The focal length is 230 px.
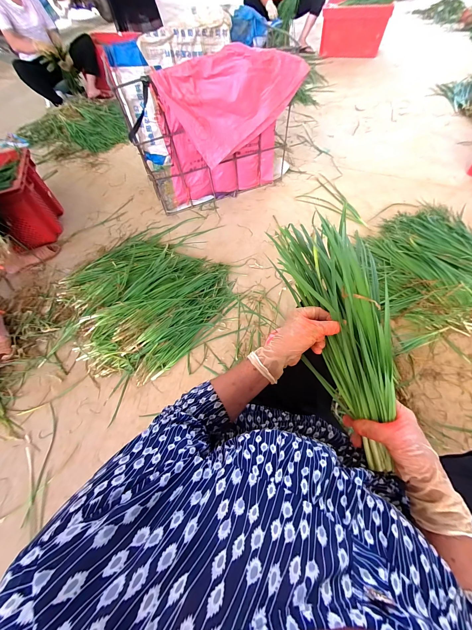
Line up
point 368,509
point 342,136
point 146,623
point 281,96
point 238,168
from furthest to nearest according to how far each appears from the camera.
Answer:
1. point 342,136
2. point 238,168
3. point 281,96
4. point 368,509
5. point 146,623

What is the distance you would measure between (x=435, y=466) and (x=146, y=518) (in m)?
0.371

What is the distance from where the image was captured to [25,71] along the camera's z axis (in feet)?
5.567

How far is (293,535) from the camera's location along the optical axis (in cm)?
17.5

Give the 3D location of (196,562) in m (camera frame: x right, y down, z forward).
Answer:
(-0.026, 0.162, 0.151)

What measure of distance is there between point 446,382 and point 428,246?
0.576 meters

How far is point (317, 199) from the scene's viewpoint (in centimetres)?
133.6

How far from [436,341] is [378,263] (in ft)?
1.285

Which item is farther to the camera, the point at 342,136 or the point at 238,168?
the point at 342,136

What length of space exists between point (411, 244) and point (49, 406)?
5.418 ft

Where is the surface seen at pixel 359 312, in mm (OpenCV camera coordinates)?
(206, -4, 382)

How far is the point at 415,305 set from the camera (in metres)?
0.958

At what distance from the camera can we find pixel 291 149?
1620 millimetres

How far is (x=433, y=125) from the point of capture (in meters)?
1.636

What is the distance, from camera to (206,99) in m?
0.958

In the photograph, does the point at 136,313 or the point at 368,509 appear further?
the point at 136,313

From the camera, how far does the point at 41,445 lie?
0.840 meters

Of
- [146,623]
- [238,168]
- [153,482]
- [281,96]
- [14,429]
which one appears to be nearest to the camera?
[146,623]

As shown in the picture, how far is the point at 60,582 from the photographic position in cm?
12.6

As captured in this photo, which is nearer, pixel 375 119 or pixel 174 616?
pixel 174 616

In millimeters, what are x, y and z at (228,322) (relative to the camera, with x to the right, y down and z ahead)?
(-31, 34, 1000)

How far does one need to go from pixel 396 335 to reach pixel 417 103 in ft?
6.938

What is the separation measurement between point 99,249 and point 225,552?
1396mm
